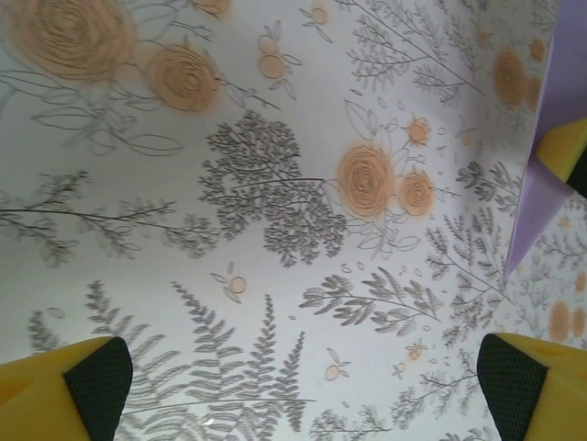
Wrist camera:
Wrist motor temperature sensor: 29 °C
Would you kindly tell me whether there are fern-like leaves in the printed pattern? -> Yes, there are.
Need depth of point (272, 164) from the camera. Give it in centimetres. Return JSON. -> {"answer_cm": 16.9}
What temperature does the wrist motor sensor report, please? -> 29 °C
What's the camera depth reading for the spot seen at (548, 183)? Give it in centimetres. Return JSON. -> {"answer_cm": 20.5}
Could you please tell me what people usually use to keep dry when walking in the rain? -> An umbrella or raincoat
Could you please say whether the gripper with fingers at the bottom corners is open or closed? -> The gripper is open.
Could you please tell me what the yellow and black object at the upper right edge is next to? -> A lilac sheet-like object
Please compute the straight-line distance between point (141, 284) and point (122, 235). Give it in centimetres. Return JSON. -> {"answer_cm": 2.0}
How far off is the spot seen at (548, 183) from point (272, 164)? Give it in centimetres. Return JSON. -> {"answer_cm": 16.1}
